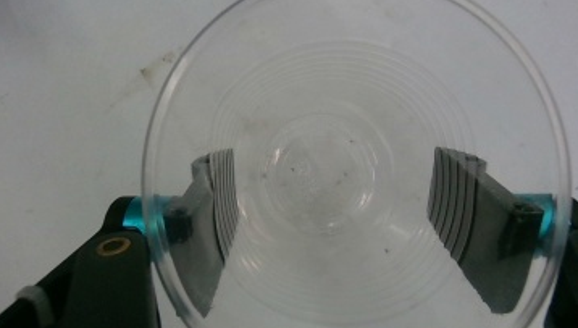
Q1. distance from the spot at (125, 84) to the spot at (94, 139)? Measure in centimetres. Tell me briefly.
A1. 4 centimeters or so.

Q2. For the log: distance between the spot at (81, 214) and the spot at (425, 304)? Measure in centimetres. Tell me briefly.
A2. Around 20 centimeters.

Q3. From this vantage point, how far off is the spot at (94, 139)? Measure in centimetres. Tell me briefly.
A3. 21 centimeters from the camera.

